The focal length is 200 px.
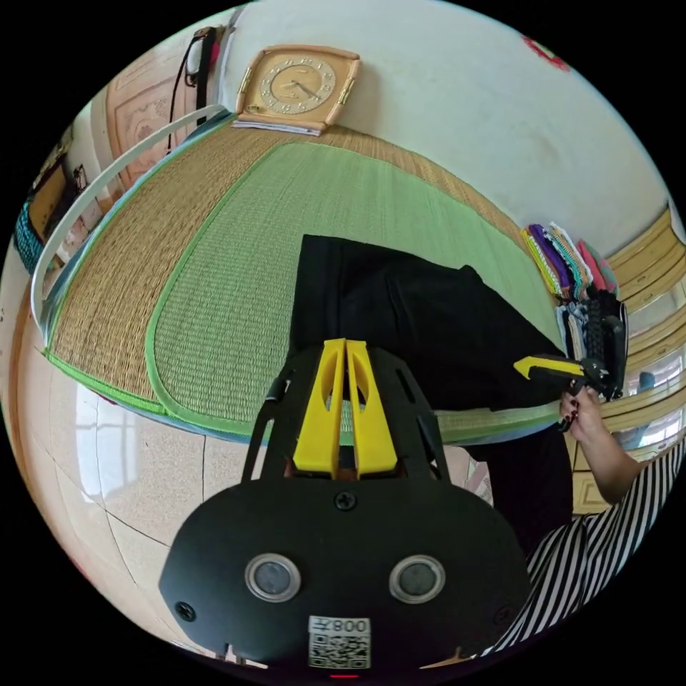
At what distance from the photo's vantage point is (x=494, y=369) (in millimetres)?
340

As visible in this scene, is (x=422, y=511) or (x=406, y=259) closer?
(x=422, y=511)

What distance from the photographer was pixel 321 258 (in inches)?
12.15

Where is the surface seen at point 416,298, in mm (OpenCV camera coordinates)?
(118, -88, 326)

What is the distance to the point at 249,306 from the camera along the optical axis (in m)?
0.270

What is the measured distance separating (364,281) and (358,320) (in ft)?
0.233

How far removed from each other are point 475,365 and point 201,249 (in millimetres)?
528

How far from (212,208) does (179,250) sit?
0.122m

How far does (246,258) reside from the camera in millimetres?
290

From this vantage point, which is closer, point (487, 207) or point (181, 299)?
point (181, 299)

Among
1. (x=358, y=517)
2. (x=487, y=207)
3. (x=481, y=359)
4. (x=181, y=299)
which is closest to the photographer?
(x=358, y=517)

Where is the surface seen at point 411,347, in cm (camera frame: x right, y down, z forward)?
(9.5, -0.4, 29.4)

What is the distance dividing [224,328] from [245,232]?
0.190 meters

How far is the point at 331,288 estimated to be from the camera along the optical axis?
29.3 cm

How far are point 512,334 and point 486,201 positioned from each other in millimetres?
856

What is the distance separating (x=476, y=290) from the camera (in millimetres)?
399

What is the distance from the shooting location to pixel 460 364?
1.032ft

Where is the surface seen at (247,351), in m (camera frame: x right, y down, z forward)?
(-0.132, 0.001, 0.251)

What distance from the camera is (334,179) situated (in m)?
0.421

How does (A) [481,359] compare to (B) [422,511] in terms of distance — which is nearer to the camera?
(B) [422,511]

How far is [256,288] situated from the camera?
281mm

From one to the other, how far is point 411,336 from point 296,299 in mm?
179

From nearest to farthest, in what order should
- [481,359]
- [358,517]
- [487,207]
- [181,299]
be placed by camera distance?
[358,517] < [181,299] < [481,359] < [487,207]
